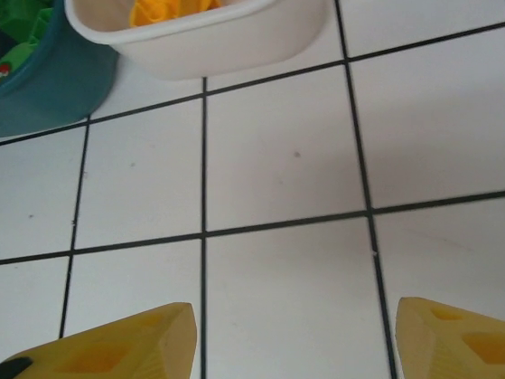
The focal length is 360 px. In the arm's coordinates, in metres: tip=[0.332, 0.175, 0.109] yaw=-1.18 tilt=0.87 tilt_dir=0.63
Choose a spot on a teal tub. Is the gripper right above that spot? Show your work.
Teal tub: at (42, 104)
Spot straight below the gripper: (346, 322)
Offset right in the image ~ -0.187 m
Offset up in the image ~ 0.141 m
Image right, in the arm's axes = (cos(yaw), sin(yaw)) = (cos(-1.18), sin(-1.18)) = (0.381, -0.925)
Image up, in the arm's axes = (-sin(yaw), cos(yaw)) = (0.925, 0.381)
Move = offset right * image right + offset up * image up = -0.187 * (0.381, -0.925) + 0.141 * (0.925, 0.381) = (0.059, 0.227) m
Goal = tip + move = (0.332, 0.175) + (0.059, 0.227) = (0.391, 0.402) m
Length of the move = sqrt(0.059**2 + 0.227**2) = 0.235 m
Lined up (within 0.02 m)? 0.235 >= 0.02, so no
